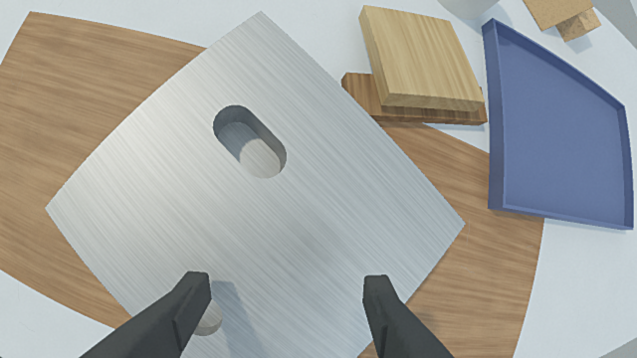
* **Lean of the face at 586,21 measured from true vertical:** 88 deg
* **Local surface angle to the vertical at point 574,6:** 51 deg
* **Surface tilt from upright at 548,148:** 90 deg
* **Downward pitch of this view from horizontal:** 75 deg
